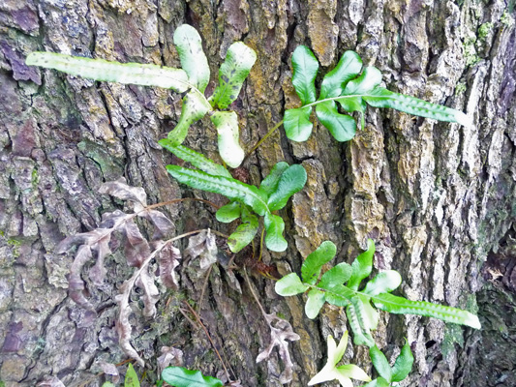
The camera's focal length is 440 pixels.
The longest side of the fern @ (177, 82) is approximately 6.6 inches.
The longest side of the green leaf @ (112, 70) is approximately 4.7 inches.
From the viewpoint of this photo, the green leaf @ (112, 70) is 12.4 inches away.
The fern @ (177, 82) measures 3.5 inches across.
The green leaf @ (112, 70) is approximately 0.6 inches in width.
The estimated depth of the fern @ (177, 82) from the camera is 13.5 inches.
